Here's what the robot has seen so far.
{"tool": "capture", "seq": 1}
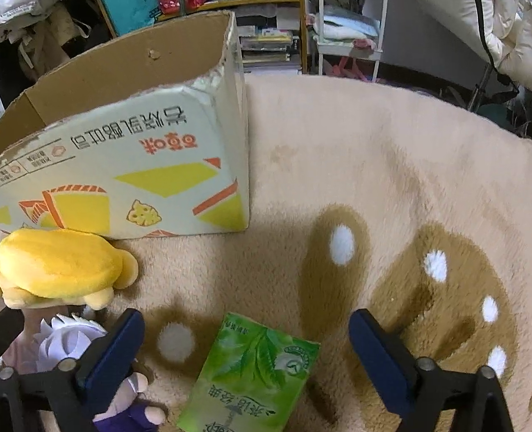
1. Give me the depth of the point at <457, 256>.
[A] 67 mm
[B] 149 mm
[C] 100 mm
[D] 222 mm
B
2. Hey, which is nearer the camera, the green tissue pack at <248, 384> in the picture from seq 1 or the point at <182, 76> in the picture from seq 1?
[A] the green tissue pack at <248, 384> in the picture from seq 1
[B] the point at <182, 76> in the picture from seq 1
A
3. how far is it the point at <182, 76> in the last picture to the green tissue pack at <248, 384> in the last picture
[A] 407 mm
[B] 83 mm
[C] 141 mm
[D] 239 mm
D
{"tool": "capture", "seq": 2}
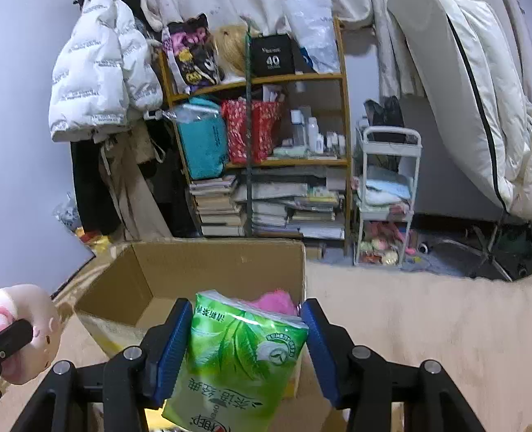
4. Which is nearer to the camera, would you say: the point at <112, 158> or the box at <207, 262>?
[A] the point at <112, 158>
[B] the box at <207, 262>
B
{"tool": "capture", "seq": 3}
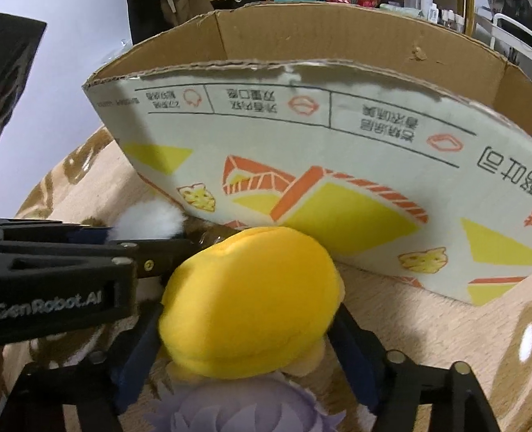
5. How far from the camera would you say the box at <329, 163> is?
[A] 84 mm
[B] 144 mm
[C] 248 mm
A
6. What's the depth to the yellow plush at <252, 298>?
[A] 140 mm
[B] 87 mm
B
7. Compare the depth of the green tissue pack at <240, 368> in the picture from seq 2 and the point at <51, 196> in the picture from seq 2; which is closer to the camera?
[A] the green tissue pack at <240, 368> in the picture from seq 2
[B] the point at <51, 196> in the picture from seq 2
A
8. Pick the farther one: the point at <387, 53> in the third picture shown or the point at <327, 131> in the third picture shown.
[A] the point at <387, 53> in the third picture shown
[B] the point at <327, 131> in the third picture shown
A
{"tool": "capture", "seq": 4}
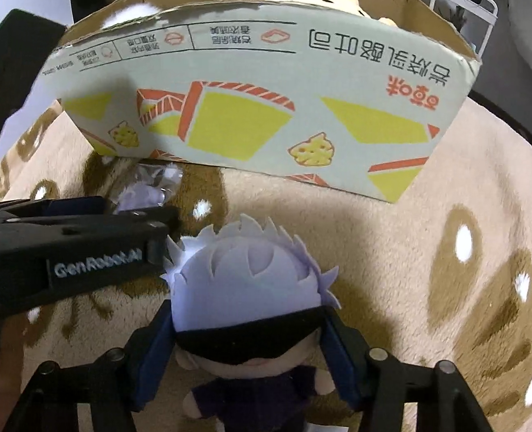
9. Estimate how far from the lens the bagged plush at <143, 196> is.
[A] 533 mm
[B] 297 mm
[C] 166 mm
C
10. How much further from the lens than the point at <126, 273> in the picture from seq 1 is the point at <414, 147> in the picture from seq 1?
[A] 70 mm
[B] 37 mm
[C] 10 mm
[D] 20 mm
A
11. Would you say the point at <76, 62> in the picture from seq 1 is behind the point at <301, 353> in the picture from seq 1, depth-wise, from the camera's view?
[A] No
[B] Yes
B
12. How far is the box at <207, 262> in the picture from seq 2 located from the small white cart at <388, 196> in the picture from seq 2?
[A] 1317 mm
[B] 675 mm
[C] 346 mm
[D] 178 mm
B
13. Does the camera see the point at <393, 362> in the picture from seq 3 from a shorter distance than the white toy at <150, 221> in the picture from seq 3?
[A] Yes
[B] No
A
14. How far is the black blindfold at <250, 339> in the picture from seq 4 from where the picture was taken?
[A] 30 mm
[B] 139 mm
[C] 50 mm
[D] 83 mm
D
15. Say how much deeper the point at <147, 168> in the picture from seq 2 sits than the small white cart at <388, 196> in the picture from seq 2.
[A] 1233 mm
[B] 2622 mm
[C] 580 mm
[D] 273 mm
D
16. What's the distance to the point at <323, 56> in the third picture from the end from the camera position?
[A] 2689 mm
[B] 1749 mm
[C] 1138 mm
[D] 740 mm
D
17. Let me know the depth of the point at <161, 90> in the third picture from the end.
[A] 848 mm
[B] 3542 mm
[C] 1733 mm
A
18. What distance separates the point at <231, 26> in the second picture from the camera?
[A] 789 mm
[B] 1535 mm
A
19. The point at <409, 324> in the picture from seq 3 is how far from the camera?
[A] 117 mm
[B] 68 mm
A
